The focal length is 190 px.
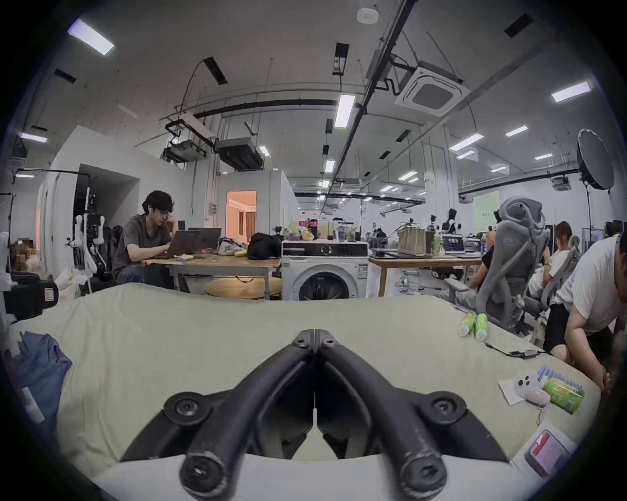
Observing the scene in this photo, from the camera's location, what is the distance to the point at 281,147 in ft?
22.757

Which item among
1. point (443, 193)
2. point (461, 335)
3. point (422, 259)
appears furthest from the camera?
point (443, 193)

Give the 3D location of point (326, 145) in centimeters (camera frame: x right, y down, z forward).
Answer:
(54.3, -428.2, 679.6)

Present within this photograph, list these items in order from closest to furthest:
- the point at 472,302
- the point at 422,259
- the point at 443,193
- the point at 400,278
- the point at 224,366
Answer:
the point at 224,366 < the point at 472,302 < the point at 422,259 < the point at 400,278 < the point at 443,193

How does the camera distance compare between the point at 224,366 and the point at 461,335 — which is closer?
the point at 224,366

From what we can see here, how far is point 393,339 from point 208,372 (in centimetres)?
53.5

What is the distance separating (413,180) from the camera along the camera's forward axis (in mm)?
6740

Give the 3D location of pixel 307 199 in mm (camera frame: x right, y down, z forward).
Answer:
(-238, -2156, 7640)

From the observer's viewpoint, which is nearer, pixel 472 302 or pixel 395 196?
pixel 472 302

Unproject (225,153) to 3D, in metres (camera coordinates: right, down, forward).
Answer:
(-2.517, -2.800, 4.462)

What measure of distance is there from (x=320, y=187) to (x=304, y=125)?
2694 mm

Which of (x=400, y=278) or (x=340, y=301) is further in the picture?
(x=400, y=278)

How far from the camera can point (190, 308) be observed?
687mm

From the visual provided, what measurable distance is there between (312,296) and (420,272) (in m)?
3.778

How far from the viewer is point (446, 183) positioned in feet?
16.551

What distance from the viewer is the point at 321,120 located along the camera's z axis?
18.419ft

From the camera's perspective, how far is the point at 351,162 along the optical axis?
7.625 m

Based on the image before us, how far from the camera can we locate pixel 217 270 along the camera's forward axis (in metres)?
1.041

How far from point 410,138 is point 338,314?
8.207 m

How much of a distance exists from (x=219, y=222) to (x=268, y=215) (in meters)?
1.715

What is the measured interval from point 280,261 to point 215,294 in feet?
2.133

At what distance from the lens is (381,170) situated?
751.3cm

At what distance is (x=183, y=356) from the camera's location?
360mm
